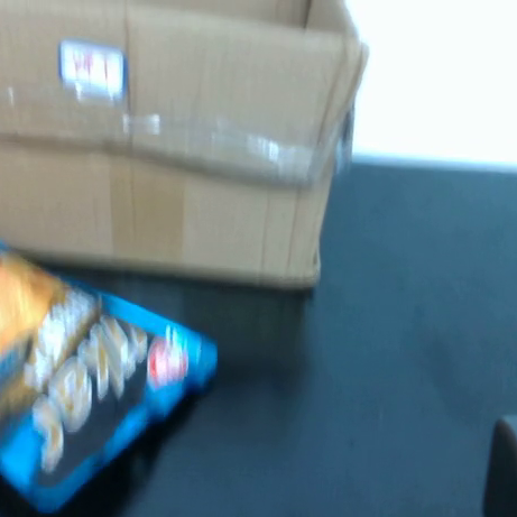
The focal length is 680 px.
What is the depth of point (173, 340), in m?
0.435
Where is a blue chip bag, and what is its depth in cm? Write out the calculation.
Pixel: (105, 367)
Opposite edges: (34, 331), (128, 443)
Size in pixels = √((128 − 34)² + (443 − 331)²) = 146 px
Actual size ≈ 8.5 cm
Depth = focal length × actual size / size in pixels = 680 × 8.5 / 146 = 39.6 cm
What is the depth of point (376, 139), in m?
0.695
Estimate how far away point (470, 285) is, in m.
0.545
